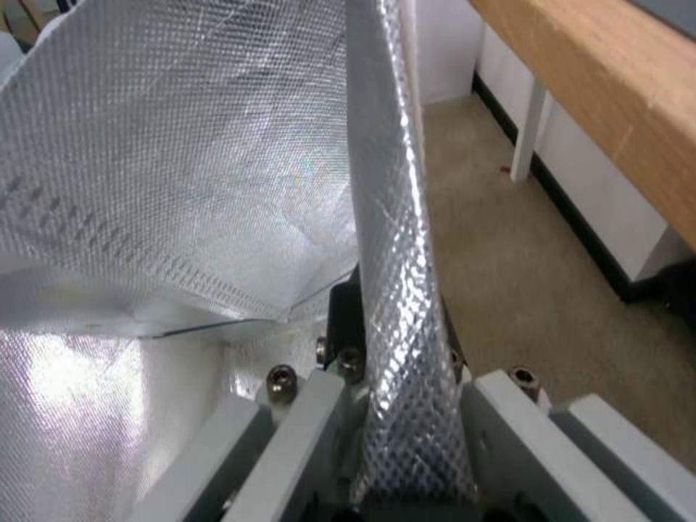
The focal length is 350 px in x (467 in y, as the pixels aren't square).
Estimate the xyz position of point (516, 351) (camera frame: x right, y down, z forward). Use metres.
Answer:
(0.412, 0.165, 0.864)

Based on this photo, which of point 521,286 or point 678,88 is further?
point 521,286

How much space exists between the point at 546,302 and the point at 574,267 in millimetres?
139

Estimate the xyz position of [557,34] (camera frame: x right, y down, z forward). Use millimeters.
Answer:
(82, -68, 137)

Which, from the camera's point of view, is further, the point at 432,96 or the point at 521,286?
the point at 432,96

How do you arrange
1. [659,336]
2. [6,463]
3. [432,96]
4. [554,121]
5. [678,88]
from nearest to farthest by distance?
[678,88], [6,463], [659,336], [554,121], [432,96]

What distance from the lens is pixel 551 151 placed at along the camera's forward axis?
110.5 centimetres

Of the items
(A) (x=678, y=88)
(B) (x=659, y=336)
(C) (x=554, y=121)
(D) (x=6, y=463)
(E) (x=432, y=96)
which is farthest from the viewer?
(E) (x=432, y=96)

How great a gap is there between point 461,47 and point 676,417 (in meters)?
1.126

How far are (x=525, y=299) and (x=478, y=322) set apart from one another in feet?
0.479

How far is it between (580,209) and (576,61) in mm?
1076

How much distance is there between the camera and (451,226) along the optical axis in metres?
1.109

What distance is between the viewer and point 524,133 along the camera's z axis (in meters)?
1.098

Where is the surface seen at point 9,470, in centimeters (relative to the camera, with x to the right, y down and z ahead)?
(-17.0, 7.7, 17.2)

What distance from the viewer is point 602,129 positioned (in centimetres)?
12.0

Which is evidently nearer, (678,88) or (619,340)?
(678,88)

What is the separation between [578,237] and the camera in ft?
3.394

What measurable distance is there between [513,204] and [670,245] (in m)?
0.403

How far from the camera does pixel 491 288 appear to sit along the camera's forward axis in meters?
0.974

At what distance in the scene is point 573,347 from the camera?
2.820ft

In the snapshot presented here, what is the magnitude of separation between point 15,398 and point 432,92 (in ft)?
4.970

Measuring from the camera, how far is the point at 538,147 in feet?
3.812

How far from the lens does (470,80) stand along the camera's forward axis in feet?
4.858
